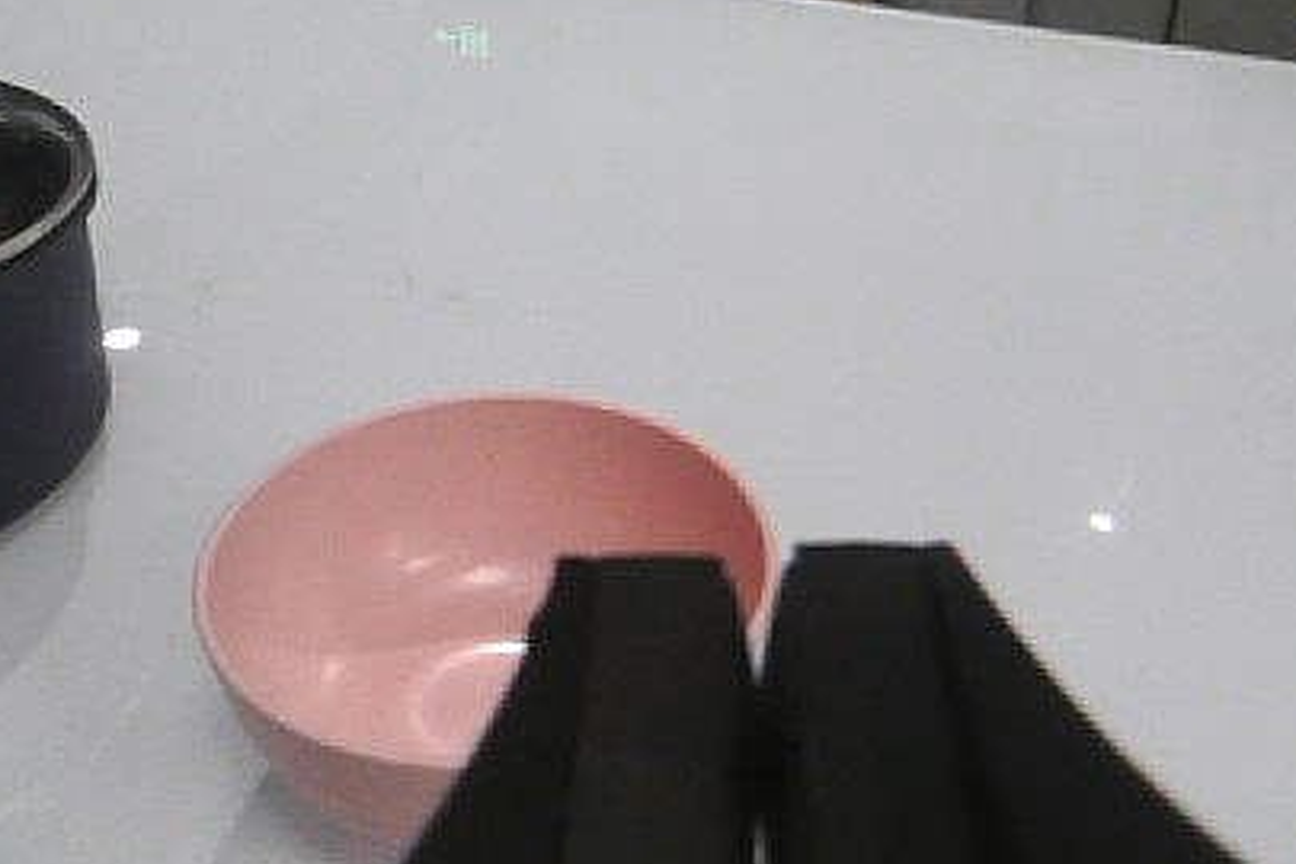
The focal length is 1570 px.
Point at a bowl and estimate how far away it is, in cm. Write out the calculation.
Pixel: (369, 587)
Opposite edges: (237, 713), (695, 444)
Span in pixels = √((695 − 237)² + (713 − 444)²) = 531 px
Physical span ≈ 13.3 cm
Distance = focal length × physical span / span in pixels = 1570 × 13.3 / 531 = 39.3 cm
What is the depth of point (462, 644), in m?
0.413
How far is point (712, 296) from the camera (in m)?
0.608
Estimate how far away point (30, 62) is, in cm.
77.4
